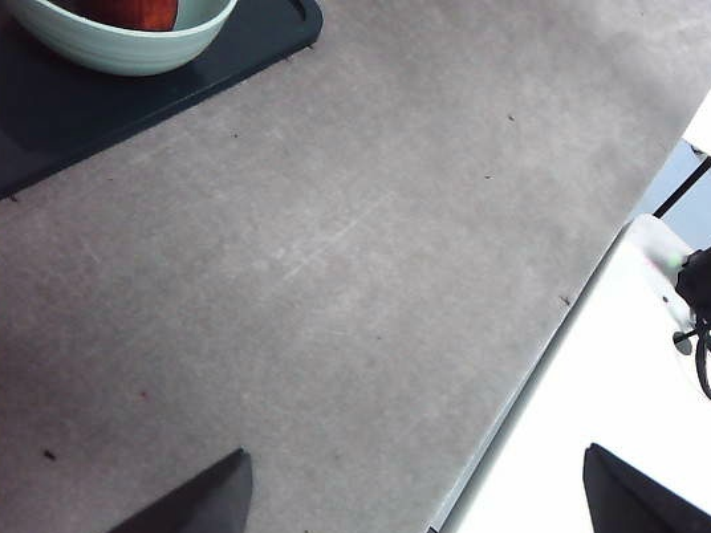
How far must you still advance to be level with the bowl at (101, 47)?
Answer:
approximately 20.1cm
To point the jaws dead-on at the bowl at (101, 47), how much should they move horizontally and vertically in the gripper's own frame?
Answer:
14.8cm left, 9.1cm up
